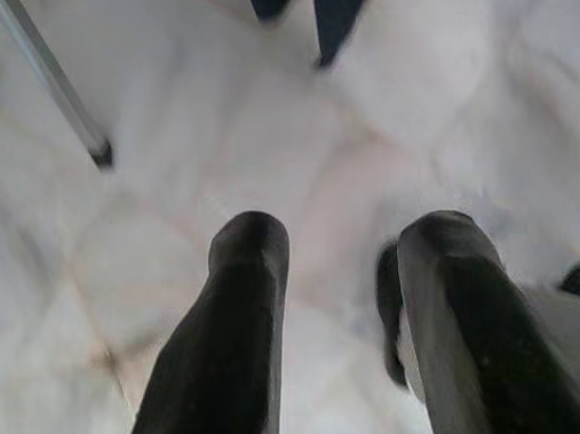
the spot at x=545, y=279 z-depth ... 55.8 centimeters
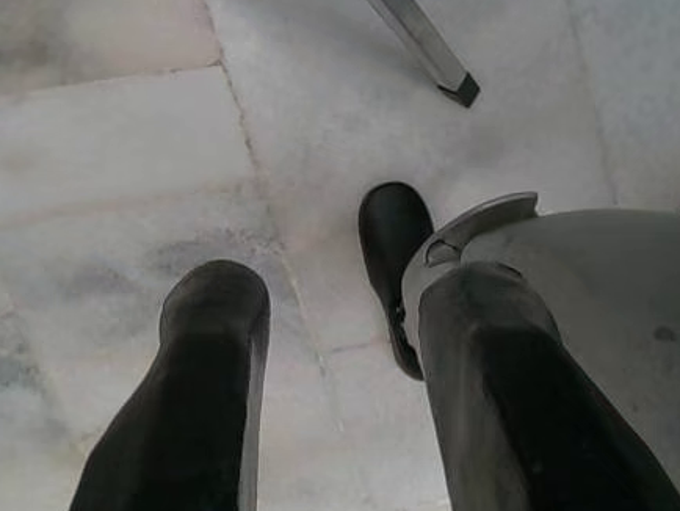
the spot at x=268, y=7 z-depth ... 54.2 centimeters
